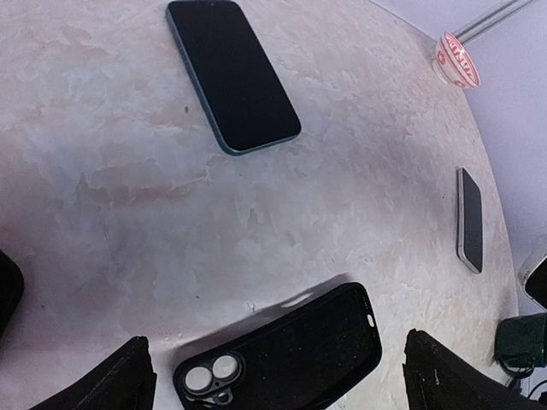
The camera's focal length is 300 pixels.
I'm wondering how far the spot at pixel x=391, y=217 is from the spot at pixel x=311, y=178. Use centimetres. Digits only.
10
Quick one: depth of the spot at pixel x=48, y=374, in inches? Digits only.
4
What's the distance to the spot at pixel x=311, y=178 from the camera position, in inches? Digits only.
9
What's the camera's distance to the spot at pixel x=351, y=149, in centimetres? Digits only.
27
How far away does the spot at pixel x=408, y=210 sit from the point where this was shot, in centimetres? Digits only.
29
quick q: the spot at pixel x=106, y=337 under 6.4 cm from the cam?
No.
